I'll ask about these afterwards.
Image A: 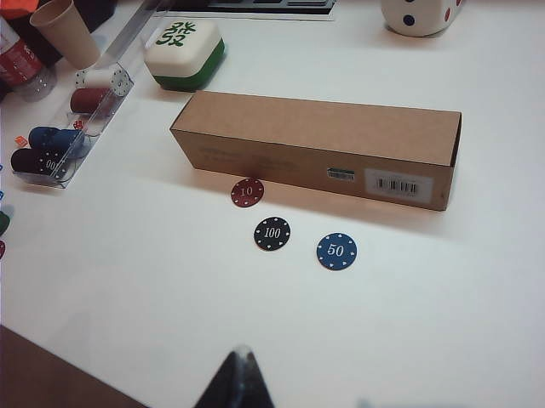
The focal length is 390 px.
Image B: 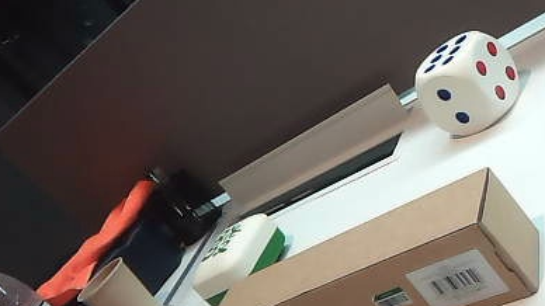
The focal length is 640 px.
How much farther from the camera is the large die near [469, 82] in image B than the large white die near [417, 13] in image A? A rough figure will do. 150 millimetres
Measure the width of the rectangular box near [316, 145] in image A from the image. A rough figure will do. 90 millimetres
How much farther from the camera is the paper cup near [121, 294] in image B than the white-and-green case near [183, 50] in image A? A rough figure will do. 332 millimetres
